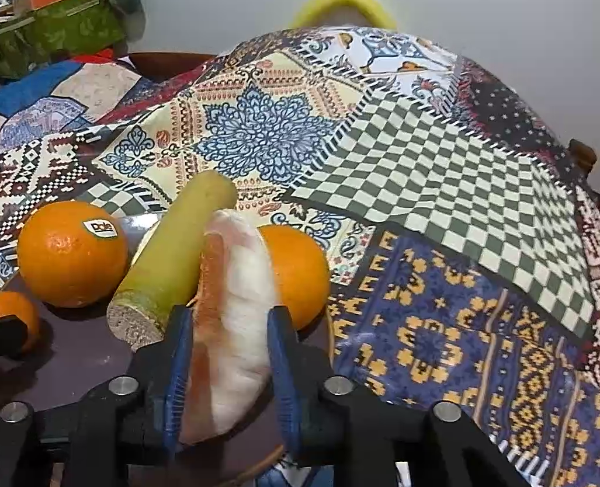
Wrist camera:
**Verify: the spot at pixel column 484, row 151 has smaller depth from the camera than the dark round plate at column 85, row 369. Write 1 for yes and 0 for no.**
0

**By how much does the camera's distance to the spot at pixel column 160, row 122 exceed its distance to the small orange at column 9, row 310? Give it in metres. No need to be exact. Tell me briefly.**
0.16 m behind.

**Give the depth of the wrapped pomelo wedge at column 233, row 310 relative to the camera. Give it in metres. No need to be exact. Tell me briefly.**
0.12 m.

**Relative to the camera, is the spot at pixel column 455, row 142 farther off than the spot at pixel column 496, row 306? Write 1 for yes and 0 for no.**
1

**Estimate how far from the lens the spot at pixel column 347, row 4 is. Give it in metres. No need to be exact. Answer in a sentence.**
The depth is 1.03 m.

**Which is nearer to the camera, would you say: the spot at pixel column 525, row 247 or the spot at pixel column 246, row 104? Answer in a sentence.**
The nearer one is the spot at pixel column 525, row 247.

